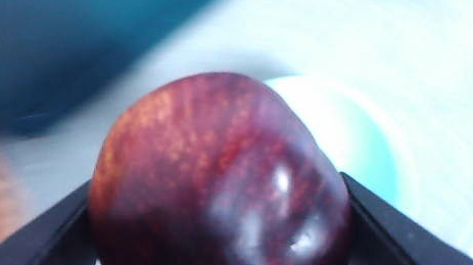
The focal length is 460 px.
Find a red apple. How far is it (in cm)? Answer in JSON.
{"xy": [219, 204], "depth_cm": 8.5}
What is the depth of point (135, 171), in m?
0.092
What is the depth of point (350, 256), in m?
0.108
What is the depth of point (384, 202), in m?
0.103
